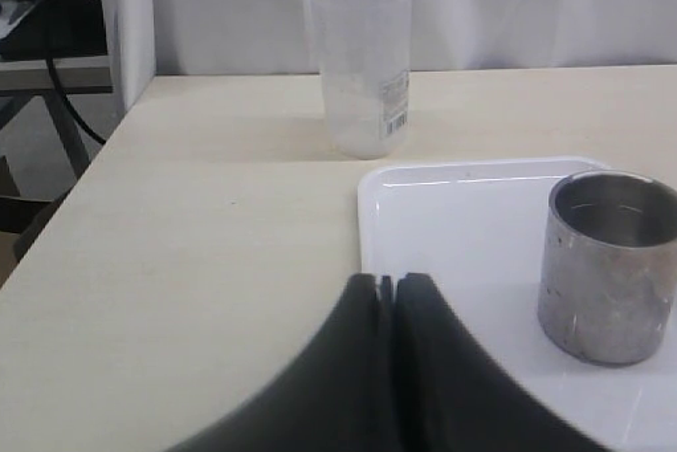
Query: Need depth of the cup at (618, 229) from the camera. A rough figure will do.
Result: roughly 37 centimeters
